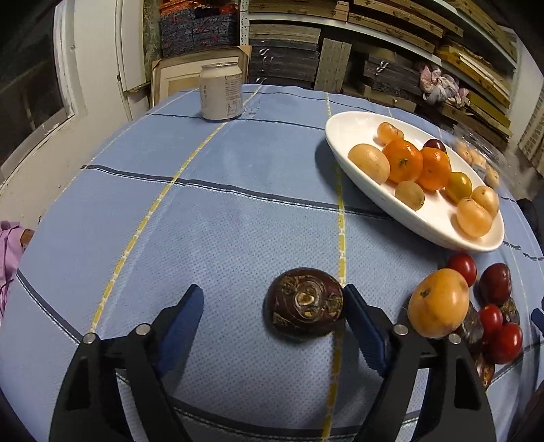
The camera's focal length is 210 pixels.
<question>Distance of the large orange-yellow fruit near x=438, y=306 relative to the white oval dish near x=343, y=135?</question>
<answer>8.2 in</answer>
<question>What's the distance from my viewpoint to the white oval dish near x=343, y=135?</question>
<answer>8.7 in</answer>
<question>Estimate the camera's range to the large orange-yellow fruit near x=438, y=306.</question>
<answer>3.2 in</answer>
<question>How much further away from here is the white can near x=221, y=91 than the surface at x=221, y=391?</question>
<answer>6.1 in</answer>
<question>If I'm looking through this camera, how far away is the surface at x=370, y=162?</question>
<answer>6.1 in</answer>
